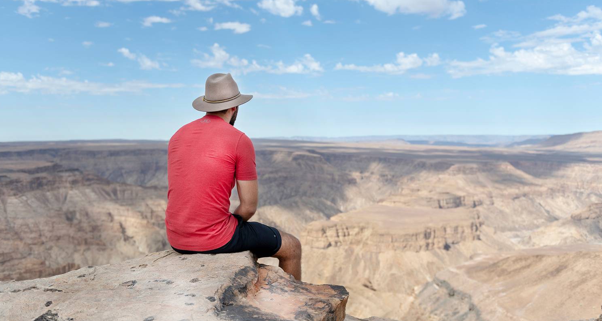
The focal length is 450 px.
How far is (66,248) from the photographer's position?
49732 millimetres

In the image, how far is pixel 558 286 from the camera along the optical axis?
23.3 m

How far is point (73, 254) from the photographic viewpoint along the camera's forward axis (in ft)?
161

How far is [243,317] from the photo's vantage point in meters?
3.64

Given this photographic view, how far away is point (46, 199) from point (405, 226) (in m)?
50.6

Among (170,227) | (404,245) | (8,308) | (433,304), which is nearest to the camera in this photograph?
(8,308)

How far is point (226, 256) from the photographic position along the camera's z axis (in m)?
4.81

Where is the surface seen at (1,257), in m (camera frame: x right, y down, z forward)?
(-27.64, 8.94, 41.85)

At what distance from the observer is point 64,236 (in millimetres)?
51043

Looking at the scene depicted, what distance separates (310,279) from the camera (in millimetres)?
50901

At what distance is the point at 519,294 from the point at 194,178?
84.3 feet

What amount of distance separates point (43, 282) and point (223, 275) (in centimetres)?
182

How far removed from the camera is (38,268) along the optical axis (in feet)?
121

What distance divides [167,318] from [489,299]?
1065 inches

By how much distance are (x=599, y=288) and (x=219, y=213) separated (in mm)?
21358

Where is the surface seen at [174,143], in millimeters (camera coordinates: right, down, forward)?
(-1309, -172, 4709)

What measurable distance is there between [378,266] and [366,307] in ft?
49.5

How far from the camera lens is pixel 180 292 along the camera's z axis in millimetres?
3959

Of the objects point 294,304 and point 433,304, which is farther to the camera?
point 433,304

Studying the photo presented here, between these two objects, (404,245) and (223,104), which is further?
(404,245)

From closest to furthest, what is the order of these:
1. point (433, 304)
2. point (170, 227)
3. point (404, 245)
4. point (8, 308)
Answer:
1. point (8, 308)
2. point (170, 227)
3. point (433, 304)
4. point (404, 245)

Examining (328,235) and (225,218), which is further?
(328,235)

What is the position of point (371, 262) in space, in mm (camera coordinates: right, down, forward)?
(8374, 12212, 54102)
